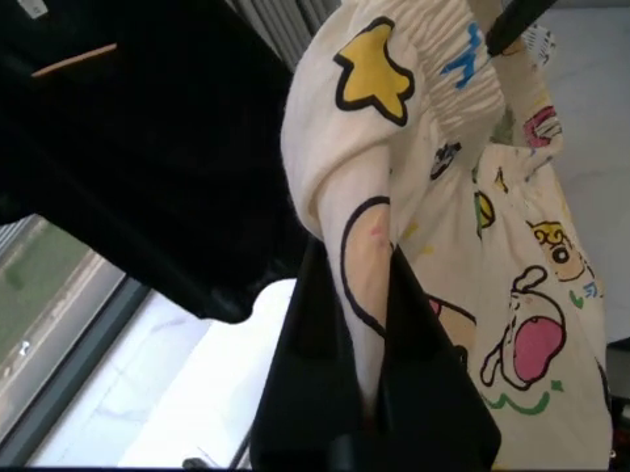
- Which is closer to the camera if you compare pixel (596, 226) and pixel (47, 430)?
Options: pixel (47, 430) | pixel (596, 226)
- pixel (596, 226)
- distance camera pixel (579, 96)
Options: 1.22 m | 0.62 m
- 1.22 m
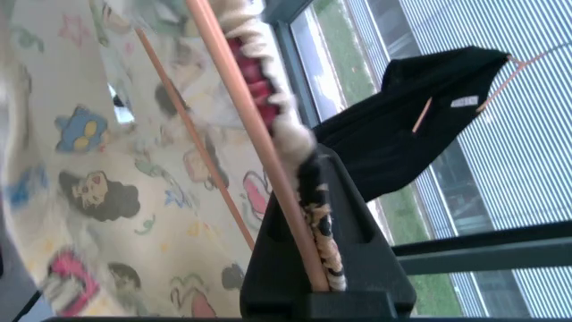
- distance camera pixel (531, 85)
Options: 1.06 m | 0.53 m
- 1.06 m
